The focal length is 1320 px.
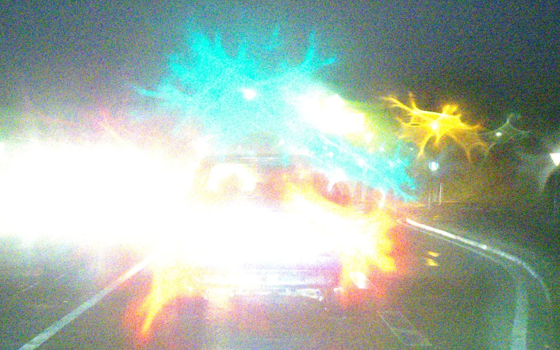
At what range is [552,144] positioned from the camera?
2093 inches

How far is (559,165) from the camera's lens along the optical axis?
53143 millimetres

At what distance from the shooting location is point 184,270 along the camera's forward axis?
12588 mm

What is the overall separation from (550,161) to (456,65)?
34.5ft

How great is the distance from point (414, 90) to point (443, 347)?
51299 mm

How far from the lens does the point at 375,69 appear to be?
206 ft

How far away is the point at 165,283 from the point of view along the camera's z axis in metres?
12.4

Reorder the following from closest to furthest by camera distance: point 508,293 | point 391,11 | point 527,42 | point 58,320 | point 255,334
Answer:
point 255,334, point 58,320, point 508,293, point 527,42, point 391,11

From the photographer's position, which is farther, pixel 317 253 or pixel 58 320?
pixel 58 320

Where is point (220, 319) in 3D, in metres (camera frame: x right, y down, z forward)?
(-0.59, 1.40, 12.89)

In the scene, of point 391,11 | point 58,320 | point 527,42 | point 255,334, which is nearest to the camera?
point 255,334

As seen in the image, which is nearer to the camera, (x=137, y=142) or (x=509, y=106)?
(x=137, y=142)

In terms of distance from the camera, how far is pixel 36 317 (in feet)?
45.2

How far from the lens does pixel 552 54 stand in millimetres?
52985

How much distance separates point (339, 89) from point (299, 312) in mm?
50652

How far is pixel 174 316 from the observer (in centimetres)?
1270

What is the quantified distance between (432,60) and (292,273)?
50.6 metres

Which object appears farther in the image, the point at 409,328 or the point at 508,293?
the point at 508,293

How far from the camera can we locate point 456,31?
62068 millimetres

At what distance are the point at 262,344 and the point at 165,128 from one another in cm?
223

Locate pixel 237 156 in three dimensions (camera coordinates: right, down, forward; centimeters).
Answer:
(-41, -18, 1266)

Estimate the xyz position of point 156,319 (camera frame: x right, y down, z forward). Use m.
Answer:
(-1.19, 1.38, 12.67)

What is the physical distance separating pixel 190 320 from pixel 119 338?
3.05 feet
